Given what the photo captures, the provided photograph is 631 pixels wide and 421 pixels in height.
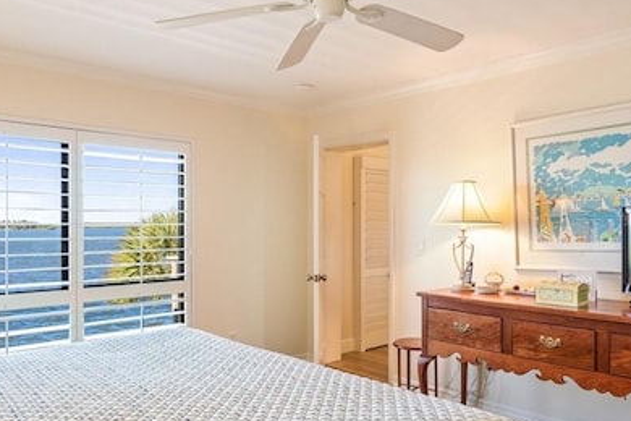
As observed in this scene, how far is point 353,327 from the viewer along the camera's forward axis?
5425mm

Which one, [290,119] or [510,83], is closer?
[510,83]

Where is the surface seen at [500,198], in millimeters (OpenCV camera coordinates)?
(1254, -78, 3532)

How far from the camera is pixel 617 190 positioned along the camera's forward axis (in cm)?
299

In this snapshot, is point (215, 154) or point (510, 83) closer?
point (510, 83)

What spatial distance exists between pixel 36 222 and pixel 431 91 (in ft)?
9.55

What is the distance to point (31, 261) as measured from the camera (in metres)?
3.38

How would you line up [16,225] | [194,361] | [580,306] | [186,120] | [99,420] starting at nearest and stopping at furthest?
[99,420], [194,361], [580,306], [16,225], [186,120]

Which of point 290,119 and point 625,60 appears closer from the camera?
point 625,60

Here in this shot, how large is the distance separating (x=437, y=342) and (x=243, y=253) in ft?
6.41

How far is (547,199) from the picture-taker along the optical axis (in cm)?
328

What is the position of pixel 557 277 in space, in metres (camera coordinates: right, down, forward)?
(1.50, 0.42, 3.21)

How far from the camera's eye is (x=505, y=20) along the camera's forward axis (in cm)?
282

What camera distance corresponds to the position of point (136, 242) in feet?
12.7

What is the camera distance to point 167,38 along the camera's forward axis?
10.1ft

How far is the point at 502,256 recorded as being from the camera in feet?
11.5

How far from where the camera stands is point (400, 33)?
2197 mm

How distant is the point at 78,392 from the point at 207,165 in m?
2.85

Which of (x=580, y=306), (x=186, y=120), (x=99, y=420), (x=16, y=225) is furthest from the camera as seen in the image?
(x=186, y=120)

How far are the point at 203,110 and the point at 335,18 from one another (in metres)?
2.54

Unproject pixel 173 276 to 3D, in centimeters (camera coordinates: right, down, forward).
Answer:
(-111, 52, 407)

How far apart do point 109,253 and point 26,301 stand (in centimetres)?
61

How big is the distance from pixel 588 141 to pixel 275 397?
99.5 inches
